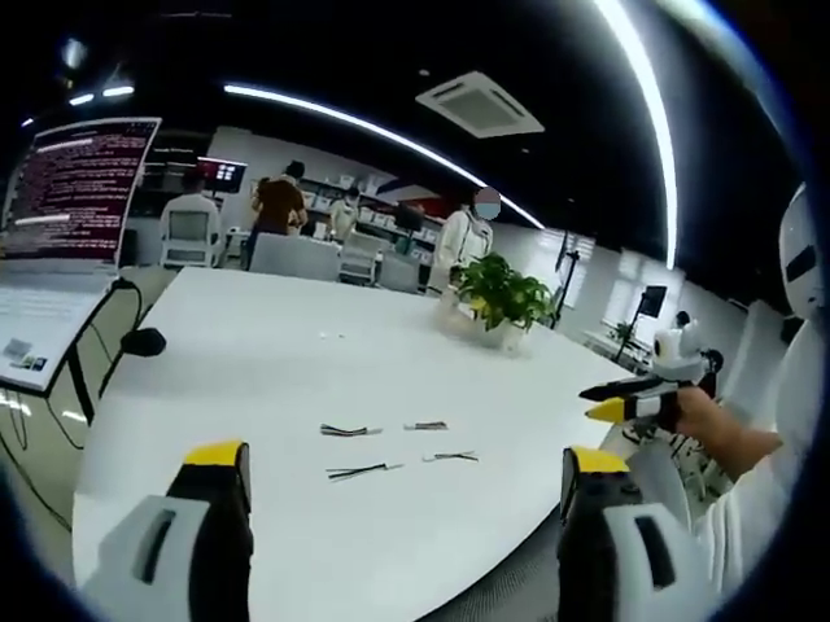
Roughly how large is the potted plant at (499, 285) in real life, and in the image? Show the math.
Actual size ≈ 30.5 cm
Edges: (483, 258), (527, 330)
Apparent size = √((527 - 483)² + (330 - 258)²) = 84 px
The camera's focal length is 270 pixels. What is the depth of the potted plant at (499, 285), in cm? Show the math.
Depth = focal length × actual size / apparent size = 270 × 30.5 / 84 = 98.0 cm
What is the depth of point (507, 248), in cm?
584.8
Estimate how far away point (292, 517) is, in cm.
20.0
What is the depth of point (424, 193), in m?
5.888
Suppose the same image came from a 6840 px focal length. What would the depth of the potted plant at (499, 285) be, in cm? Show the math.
Depth = focal length × actual size / apparent size = 6840 × 30.5 / 84 = 2483.6 cm
